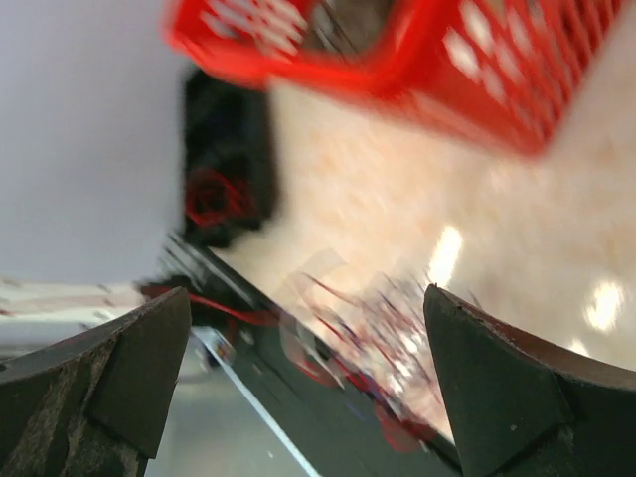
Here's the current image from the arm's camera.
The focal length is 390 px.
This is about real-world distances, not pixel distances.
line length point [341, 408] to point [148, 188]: 60.3 centimetres
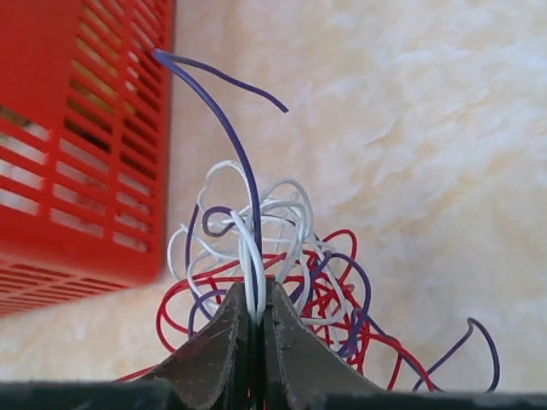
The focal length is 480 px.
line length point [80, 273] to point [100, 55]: 14.7 centimetres
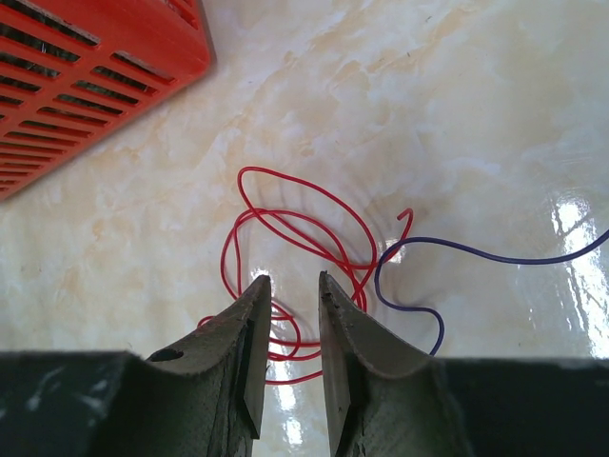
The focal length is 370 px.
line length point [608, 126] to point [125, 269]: 26.9 centimetres
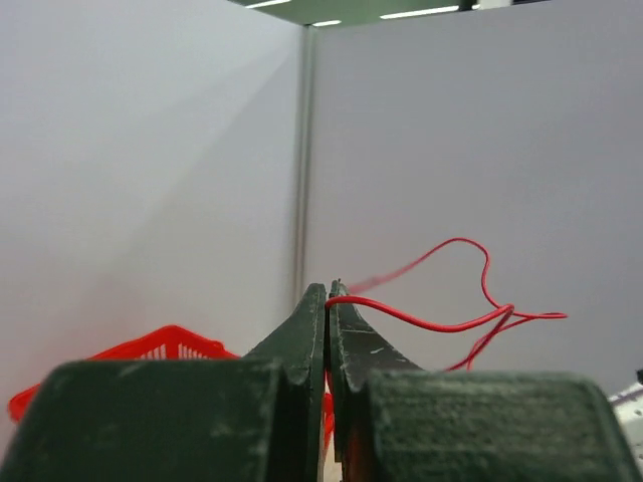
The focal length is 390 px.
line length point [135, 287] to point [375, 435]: 89.1 centimetres
